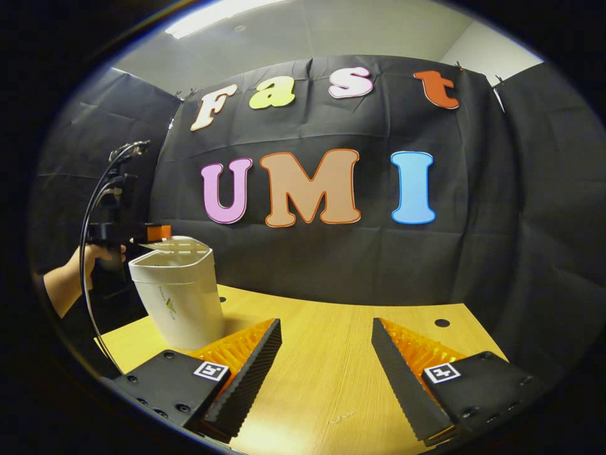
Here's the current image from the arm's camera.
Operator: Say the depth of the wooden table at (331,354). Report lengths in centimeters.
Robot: ~43.2 centimeters
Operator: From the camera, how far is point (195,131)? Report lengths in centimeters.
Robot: ~84.5 centimeters
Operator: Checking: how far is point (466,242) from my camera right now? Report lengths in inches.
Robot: ~22.8 inches
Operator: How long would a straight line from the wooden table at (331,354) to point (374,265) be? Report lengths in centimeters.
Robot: ~38.6 centimeters
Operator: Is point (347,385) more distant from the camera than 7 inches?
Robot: yep
